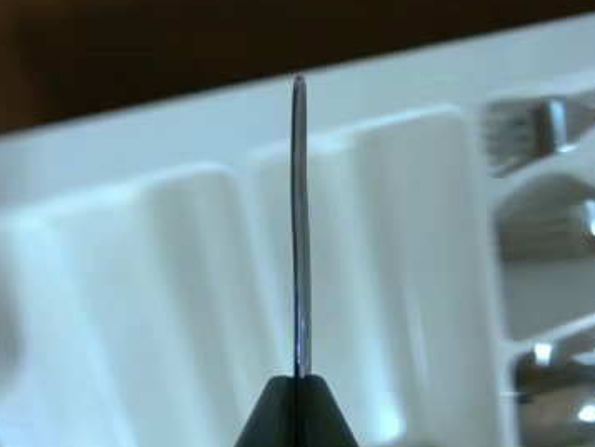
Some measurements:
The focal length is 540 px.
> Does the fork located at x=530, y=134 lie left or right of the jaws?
That's right.
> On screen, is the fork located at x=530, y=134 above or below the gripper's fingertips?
In the photo, the fork located at x=530, y=134 is above the gripper's fingertips.
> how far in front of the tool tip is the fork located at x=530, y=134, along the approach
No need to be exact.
0.17 m in the pointing direction.
